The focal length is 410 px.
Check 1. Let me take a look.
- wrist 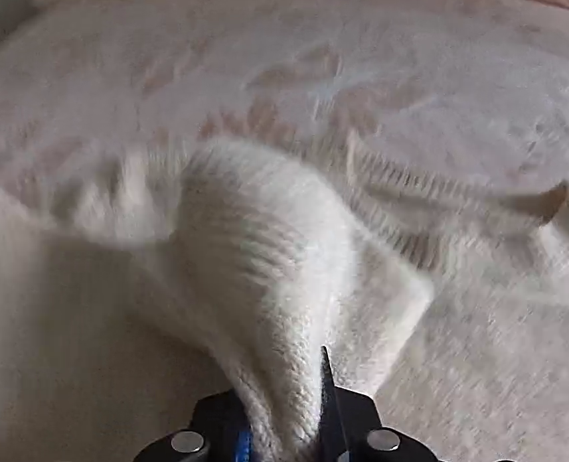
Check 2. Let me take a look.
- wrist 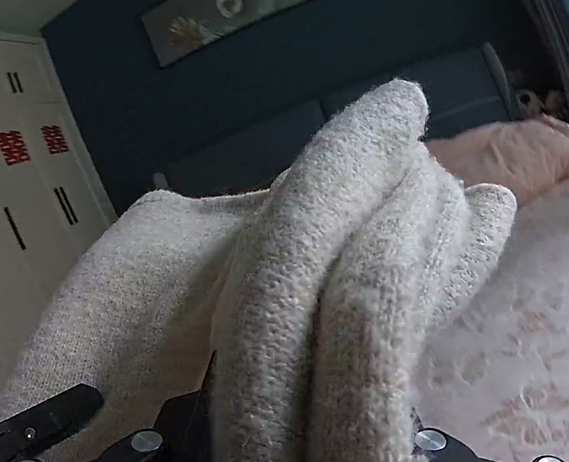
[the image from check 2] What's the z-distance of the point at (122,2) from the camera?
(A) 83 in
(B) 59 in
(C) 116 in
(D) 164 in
(A)
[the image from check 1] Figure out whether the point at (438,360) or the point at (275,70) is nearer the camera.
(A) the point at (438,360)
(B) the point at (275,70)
(A)
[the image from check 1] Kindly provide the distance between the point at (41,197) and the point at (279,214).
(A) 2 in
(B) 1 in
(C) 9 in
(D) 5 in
(C)
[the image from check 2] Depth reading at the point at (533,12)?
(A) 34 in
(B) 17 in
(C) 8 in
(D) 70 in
(D)
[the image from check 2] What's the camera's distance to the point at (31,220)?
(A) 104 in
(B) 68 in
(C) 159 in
(B)
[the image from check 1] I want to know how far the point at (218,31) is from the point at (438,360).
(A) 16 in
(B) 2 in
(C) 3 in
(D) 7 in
(A)
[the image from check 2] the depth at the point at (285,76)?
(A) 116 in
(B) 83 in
(B)
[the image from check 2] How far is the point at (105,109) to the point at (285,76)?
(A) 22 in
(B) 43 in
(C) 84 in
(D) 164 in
(B)
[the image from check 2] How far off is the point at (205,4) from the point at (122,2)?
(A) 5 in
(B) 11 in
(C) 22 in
(C)
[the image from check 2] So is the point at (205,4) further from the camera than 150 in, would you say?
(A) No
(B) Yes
(A)
